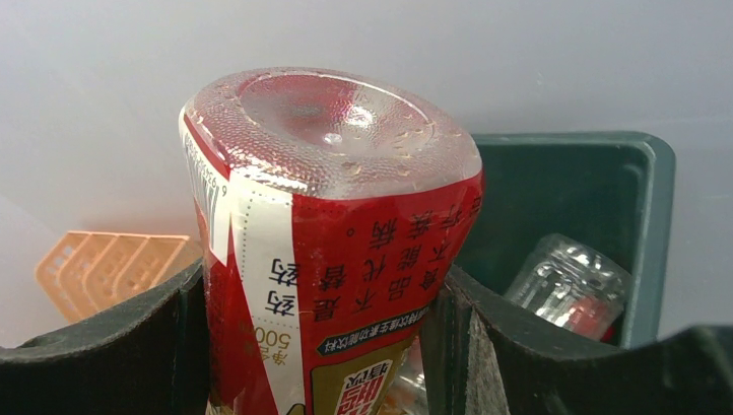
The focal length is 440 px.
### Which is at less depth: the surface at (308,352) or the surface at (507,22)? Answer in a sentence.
Comparing how far the surface at (308,352) and the surface at (507,22) are from the camera, the nearer is the surface at (308,352).

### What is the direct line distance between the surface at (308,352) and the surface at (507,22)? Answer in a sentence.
The direct distance between the surface at (308,352) and the surface at (507,22) works out to 25.0 cm.

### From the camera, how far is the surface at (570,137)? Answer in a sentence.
The depth at the surface at (570,137) is 26.3 cm.

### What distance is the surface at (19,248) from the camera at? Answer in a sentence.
The surface at (19,248) lies at roughly 70.3 cm from the camera.

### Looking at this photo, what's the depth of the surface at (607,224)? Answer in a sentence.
In camera coordinates, the surface at (607,224) has a depth of 28.5 cm.

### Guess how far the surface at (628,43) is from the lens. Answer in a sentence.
Looking through the camera, the surface at (628,43) is about 26.2 cm away.

